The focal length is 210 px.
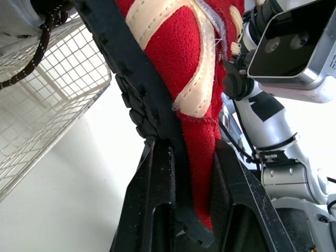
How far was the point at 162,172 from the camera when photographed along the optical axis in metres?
0.066

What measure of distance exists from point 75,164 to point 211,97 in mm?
272

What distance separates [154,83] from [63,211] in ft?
0.840

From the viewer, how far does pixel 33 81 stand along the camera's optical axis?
25.8cm

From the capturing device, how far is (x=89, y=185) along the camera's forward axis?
30.3 cm

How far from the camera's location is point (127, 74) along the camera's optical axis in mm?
71

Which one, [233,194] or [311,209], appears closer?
[233,194]

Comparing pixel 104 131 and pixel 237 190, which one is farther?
pixel 104 131

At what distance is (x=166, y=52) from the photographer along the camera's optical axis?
70mm

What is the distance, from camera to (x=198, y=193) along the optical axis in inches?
3.11

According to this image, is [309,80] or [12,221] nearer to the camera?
[309,80]

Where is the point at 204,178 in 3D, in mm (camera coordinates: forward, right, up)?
(77, 13, -20)

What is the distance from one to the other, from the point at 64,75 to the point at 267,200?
0.298 meters

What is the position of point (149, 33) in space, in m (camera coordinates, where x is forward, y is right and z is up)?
(0.069, -0.007, 0.031)

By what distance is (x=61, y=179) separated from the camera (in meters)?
0.268

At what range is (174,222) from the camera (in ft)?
0.200

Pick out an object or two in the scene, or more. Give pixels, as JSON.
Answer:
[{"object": "black treaded sole", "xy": [131, 89]}]
